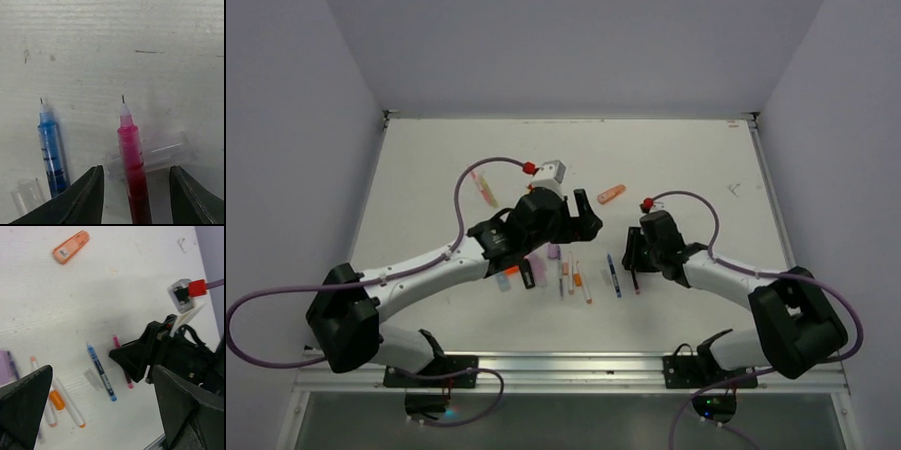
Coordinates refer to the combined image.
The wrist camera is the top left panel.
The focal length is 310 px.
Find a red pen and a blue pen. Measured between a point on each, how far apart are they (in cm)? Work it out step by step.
Red pen: pixel (137, 189), depth ≈ 14.4 cm
Blue pen: pixel (51, 155), depth ≈ 16.0 cm
Offset across the image ≈ 4.7 cm
Depth offset = 16.0 - 14.4 = 1.6 cm
Straight-line distance = √(offset across the image² + depth offset²) = √(4.7² + 1.6²) = 5.0 cm
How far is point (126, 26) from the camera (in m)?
0.142
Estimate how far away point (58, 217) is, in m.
0.083
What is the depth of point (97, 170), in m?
0.133
